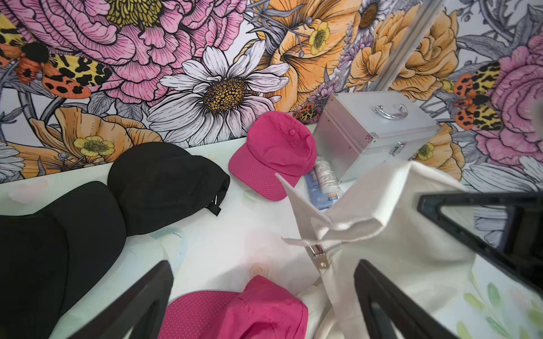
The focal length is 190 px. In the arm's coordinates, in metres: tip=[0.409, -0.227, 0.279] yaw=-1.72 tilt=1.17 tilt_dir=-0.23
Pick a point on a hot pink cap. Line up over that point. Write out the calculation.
Hot pink cap: at (235, 313)
Where the gripper would land: (235, 310)
Offset right in the image ≈ 0.000 m
Offset up in the image ≈ -0.003 m
Image right, in the arm's axes = (cos(yaw), sin(yaw)) = (cos(-1.72), sin(-1.72)) = (-0.149, -0.989)
Image up, in the arm's axes = (-sin(yaw), cos(yaw)) = (0.989, -0.149)
Move = offset right × image right + offset up × image up = 0.000 × (-0.149, -0.989) + (-0.003) × (0.989, -0.149) = (-0.003, 0.000) m
Target = tip + move = (0.409, -0.227) + (-0.003, 0.000) = (0.406, -0.227) m
Length of the move = √((-0.003)² + 0.000²) = 0.003 m
Lined up to begin with (within 0.02 m)? 0.003 < 0.02, so yes
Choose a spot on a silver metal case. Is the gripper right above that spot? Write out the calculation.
Silver metal case: at (375, 128)
Where the gripper would land: (235, 310)
Offset right in the image ≈ 0.267 m
Offset up in the image ≈ 0.297 m
Image right, in the arm's axes = (cos(yaw), sin(yaw)) = (cos(-1.72), sin(-1.72)) = (-0.149, -0.989)
Image up, in the arm's axes = (-sin(yaw), cos(yaw)) = (0.989, -0.149)
Move = offset right × image right + offset up × image up = 0.267 × (-0.149, -0.989) + 0.297 × (0.989, -0.149) = (0.254, -0.308) m
Target = tip + move = (0.409, -0.227) + (0.254, -0.308) = (0.663, -0.535) m
Length of the move = √(0.254² + (-0.308)²) = 0.399 m
Lined up (within 0.02 m)? 0.399 ≥ 0.02, so no
